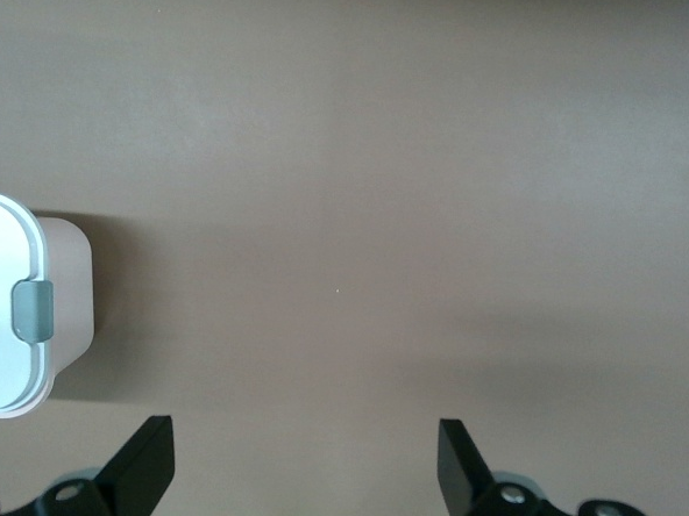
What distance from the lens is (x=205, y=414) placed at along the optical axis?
25.01 inches

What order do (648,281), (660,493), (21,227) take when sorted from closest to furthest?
1. (21,227)
2. (648,281)
3. (660,493)

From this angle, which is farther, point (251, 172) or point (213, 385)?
point (213, 385)

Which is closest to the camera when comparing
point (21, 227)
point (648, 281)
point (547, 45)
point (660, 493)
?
point (21, 227)

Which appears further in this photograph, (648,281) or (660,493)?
(660,493)

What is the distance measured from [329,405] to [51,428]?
0.407 m

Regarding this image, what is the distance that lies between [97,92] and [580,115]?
0.618 meters

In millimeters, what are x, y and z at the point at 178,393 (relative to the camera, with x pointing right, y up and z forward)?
(-236, -193, 631)

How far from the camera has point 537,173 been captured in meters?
0.586

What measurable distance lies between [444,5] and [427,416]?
0.543 metres

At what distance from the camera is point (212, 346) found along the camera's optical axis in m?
0.621

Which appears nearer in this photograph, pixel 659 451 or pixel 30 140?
pixel 30 140

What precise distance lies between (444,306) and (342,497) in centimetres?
32.2

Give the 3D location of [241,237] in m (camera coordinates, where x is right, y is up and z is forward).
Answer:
(-0.137, 0.027, 0.600)

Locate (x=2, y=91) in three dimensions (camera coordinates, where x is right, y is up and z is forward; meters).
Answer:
(-0.439, 0.215, 0.574)

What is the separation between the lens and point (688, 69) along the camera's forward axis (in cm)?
56.7

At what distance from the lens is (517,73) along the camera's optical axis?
1.866 ft

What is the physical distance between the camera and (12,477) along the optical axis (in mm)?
652

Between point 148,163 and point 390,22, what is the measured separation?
356 mm

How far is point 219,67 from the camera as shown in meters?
0.569

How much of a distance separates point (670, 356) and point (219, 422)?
2.098 feet

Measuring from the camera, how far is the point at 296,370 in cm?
62.5

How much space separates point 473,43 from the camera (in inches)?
22.22
